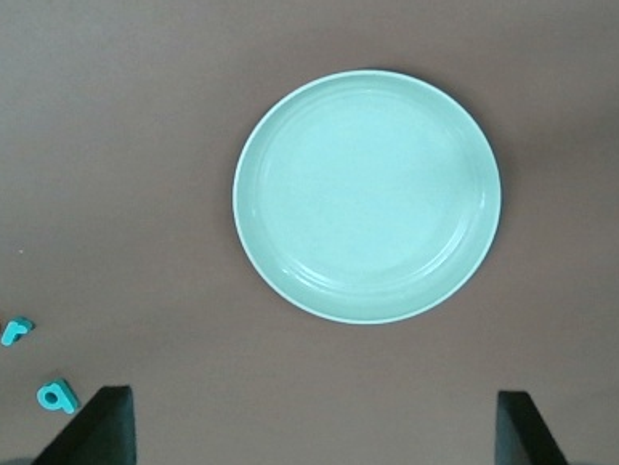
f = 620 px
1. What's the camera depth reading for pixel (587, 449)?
55.6 cm.
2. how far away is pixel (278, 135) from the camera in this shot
45.7 cm.
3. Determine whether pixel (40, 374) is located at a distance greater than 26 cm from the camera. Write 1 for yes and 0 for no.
1
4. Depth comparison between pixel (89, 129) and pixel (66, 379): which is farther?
Pixel (66, 379).
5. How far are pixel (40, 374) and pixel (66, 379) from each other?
2.2 cm.
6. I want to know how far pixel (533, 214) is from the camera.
47.6 cm.
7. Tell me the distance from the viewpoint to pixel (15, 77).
46.8 cm.
